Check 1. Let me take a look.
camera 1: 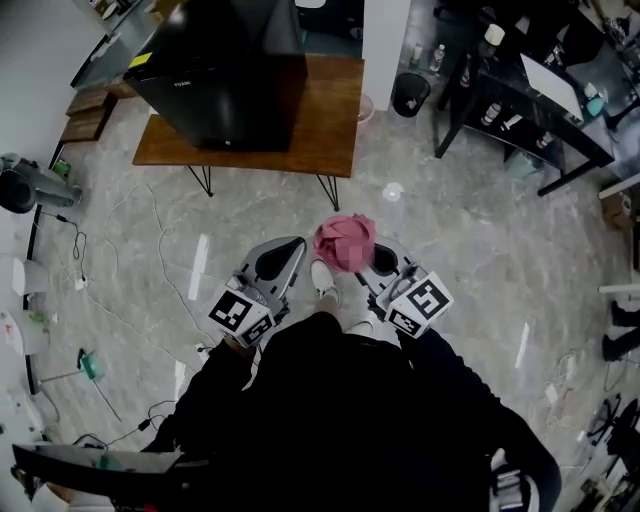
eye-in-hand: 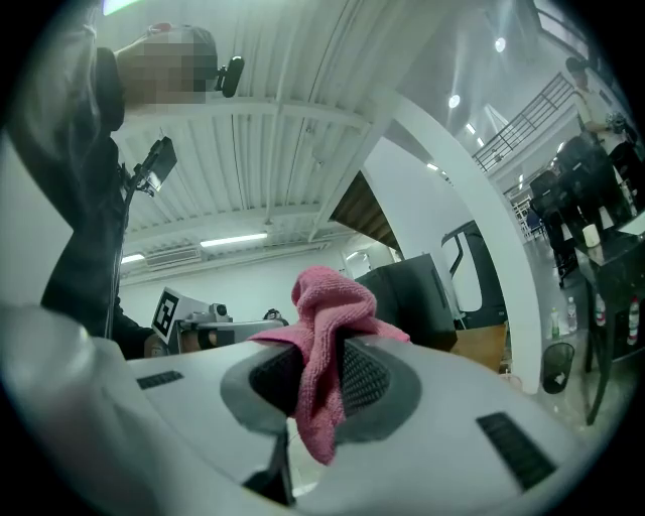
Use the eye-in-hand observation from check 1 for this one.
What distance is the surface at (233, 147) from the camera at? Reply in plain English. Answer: Close to 1.40 meters.
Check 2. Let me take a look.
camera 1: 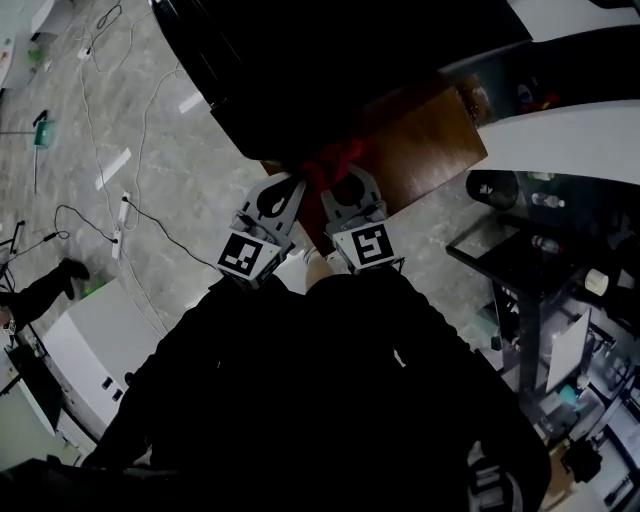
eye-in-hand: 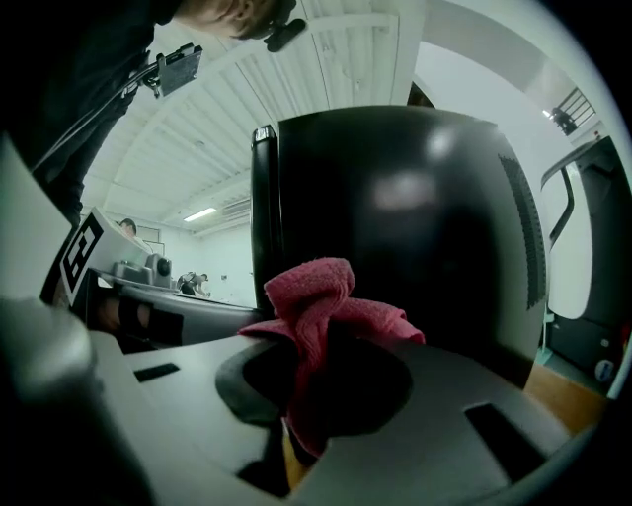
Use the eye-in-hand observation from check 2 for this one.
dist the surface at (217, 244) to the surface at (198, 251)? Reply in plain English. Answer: Roughly 0.92 meters.
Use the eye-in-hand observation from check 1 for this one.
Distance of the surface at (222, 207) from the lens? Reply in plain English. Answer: 2.20 meters or so.
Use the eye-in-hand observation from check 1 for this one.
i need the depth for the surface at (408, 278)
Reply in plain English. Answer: 0.57 meters from the camera.
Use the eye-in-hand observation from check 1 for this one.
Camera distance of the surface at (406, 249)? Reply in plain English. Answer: Roughly 1.60 meters.
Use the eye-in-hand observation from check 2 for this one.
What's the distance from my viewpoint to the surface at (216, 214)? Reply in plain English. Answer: Its depth is about 3.70 meters.
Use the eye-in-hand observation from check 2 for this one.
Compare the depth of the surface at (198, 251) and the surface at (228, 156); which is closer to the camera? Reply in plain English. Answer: The surface at (228, 156).
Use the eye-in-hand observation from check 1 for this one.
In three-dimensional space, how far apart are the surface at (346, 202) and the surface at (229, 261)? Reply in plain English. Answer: That's roughly 2.88 meters.
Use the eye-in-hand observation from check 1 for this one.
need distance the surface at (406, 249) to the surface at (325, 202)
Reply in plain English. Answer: Somewhere around 1.64 meters.
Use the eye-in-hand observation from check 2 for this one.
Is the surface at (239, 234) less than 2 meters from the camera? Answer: Nope.
